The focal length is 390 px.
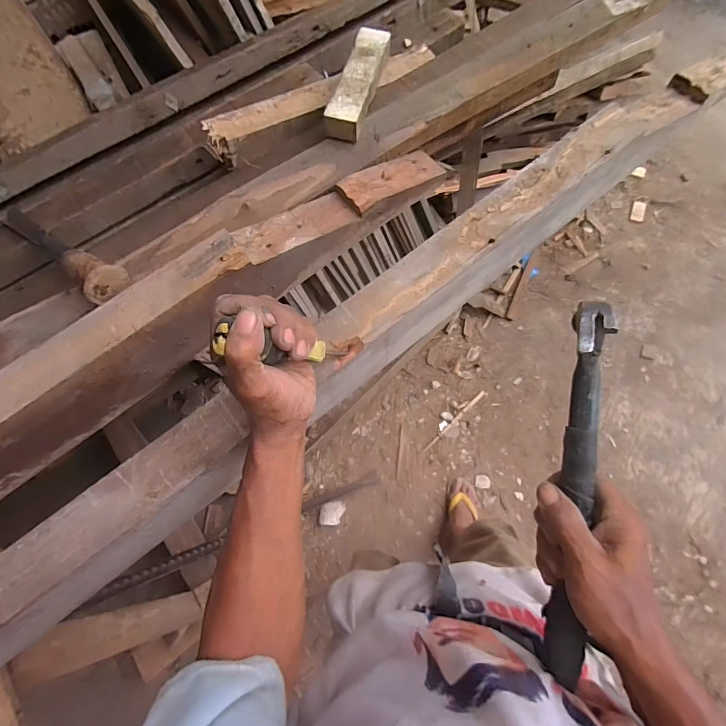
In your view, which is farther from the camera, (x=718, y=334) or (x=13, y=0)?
(x=718, y=334)

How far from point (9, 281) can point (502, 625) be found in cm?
73.1

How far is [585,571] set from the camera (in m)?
0.29

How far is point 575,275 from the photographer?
1.51 metres

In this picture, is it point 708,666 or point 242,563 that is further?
point 708,666

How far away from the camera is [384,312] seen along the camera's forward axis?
1.356 ft

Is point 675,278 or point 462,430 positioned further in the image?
point 675,278

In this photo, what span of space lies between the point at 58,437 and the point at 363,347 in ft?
1.25

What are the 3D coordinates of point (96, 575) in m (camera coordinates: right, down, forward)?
(-0.269, 0.214, 0.398)

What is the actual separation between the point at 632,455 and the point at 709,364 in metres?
0.46

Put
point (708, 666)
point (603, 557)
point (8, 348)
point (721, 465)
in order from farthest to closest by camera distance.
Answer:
1. point (721, 465)
2. point (708, 666)
3. point (8, 348)
4. point (603, 557)

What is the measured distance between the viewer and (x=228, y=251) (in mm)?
449

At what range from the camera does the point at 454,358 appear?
4.750ft

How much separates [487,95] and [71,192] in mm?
601

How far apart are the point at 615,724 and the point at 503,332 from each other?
4.204 feet

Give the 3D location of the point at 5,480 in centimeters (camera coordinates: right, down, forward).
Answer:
(-42.0, 13.8, 46.3)

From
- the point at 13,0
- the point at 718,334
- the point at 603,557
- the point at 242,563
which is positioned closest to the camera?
the point at 603,557

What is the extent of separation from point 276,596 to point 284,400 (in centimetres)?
17.1

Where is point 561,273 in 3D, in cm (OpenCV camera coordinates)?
(76.5, -34.5, 151.7)

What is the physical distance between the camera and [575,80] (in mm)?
1226

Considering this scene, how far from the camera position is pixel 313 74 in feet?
1.94

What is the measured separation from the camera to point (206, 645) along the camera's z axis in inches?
12.54

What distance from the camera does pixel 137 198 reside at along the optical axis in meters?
0.55
